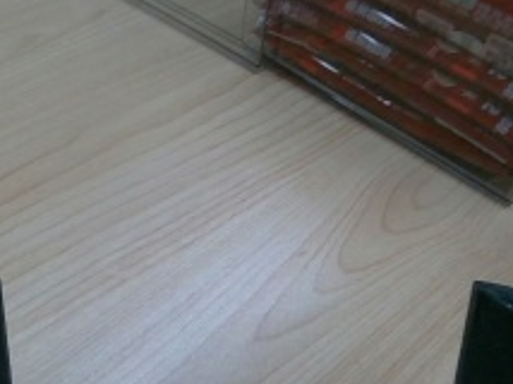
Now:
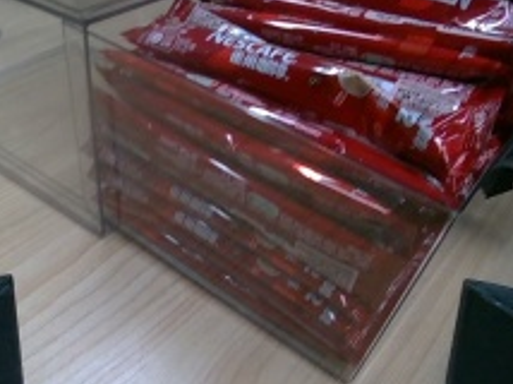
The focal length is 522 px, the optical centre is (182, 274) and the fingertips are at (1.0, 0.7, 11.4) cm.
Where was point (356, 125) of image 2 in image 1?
out of view
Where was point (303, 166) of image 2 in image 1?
out of view
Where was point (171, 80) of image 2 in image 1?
out of view
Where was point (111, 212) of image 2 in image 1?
[270, 46]
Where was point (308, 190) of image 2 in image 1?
out of view
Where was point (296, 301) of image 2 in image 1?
[469, 113]
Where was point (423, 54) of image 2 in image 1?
out of view
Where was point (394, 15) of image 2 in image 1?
out of view
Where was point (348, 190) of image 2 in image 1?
out of view
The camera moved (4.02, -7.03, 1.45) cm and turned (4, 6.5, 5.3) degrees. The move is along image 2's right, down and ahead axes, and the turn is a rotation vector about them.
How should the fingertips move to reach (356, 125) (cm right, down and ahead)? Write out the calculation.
Match in image 1: out of view, so can't triangulate
Estimated depth ≈ 18.0 cm
Right of the camera = (x - centre x) · depth / focal length = (356 - 182) · 18.0 / 522 = 6.0 cm
Down from the camera = (y - centre y) · depth / focal length = (125 - 274) · 18.0 / 522 = -5.1 cm
Offset = (right, down, depth) - fingertips = (6.0, -5.1, 18.0) - (1.0, 0.7, 11.4) = (5.0, -5.8, 6.6) cm
Between the fingers? no
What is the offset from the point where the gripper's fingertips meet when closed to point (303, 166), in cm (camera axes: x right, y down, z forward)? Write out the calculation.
Match in image 1: out of view, so can't triangulate
Estimated depth ≈ 17.7 cm
Right of the camera = (x - centre x) · depth / focal length = (303 - 182) · 17.7 / 522 = 4.1 cm
Down from the camera = (y - centre y) · depth / focal length = (166 - 274) · 17.7 / 522 = -3.7 cm
Offset = (right, down, depth) - fingertips = (4.1, -3.7, 17.7) - (1.0, 0.7, 11.4) = (3.1, -4.4, 6.3) cm
Between the fingers? no
